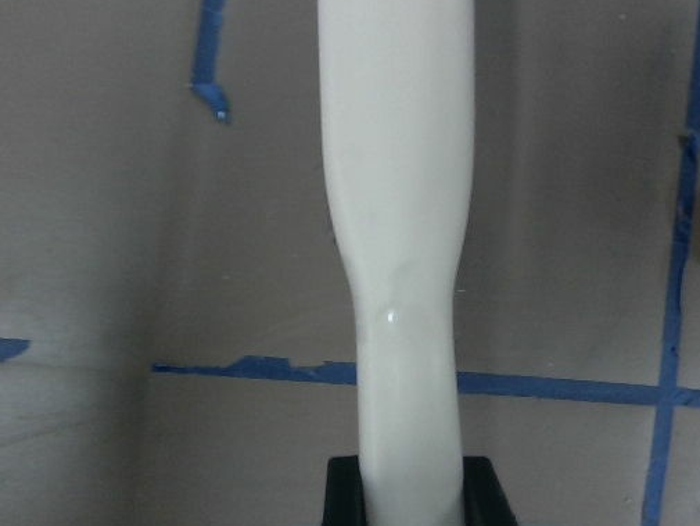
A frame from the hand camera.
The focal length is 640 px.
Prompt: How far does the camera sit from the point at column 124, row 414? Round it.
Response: 28 centimetres from the camera.

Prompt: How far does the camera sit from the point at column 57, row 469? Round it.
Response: 28 centimetres from the camera.

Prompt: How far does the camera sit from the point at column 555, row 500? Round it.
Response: 31 centimetres from the camera.

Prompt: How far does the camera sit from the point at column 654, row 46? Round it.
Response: 32 centimetres from the camera.

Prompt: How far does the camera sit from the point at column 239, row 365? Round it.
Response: 29 centimetres from the camera.

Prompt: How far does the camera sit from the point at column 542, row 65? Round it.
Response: 31 centimetres from the camera.

